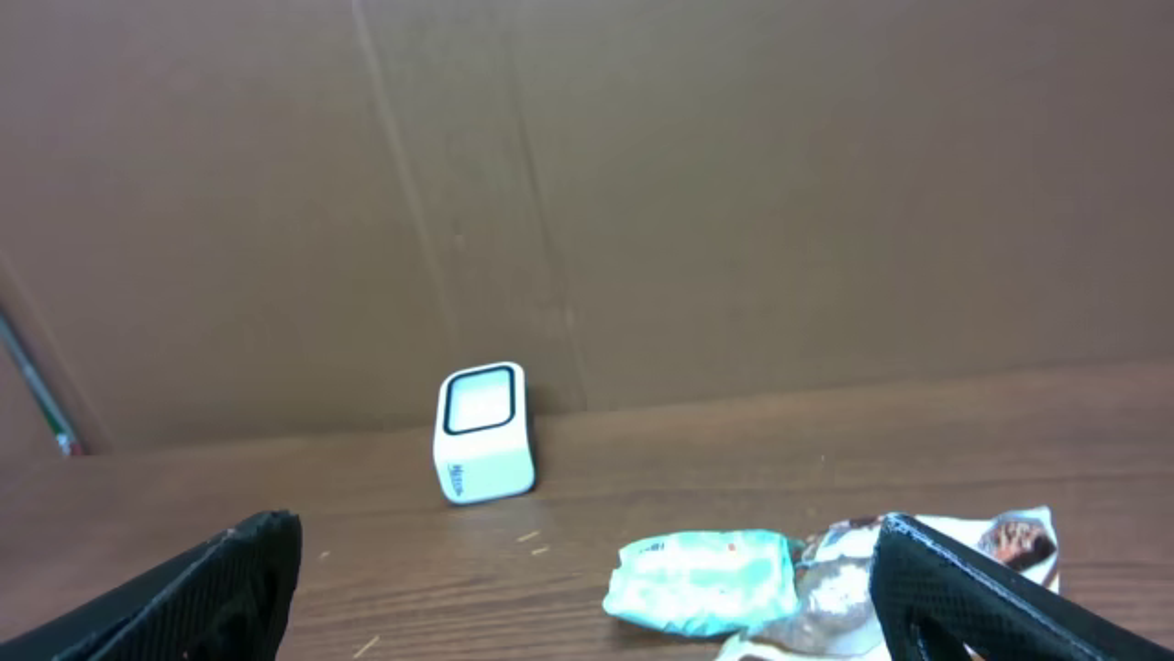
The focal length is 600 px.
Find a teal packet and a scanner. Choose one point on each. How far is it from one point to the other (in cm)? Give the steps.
Teal packet: at (707, 577), depth: about 39.0 cm
Scanner: at (485, 432), depth: about 56.2 cm
Gap across the image: about 18.6 cm
Depth gap = 56.2 - 39.0 = 17.2 cm
Total distance = sqrt(gap across the image^2 + depth gap^2) = sqrt(18.6^2 + 17.2^2) = 25.3 cm
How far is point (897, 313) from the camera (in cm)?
58.2
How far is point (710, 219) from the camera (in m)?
0.59
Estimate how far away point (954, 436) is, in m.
0.51
